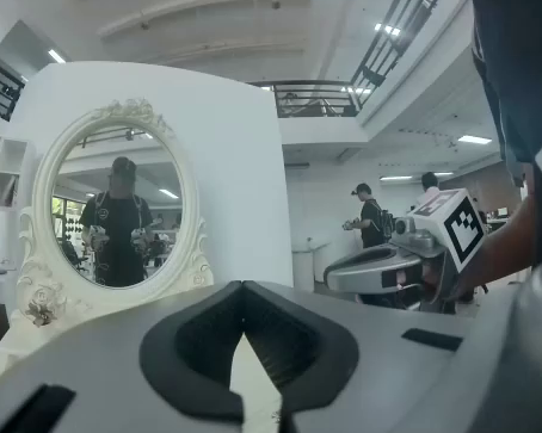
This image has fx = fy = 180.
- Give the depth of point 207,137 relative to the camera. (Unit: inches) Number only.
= 37.5
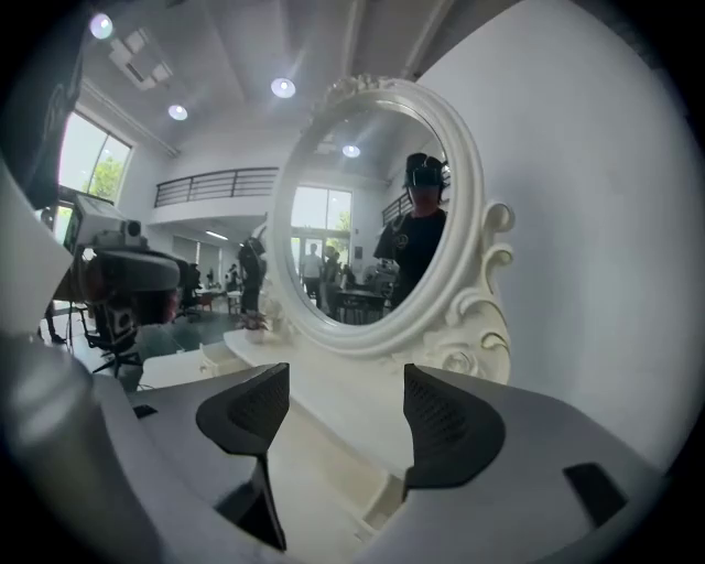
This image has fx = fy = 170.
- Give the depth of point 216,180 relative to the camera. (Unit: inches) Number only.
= 111.3
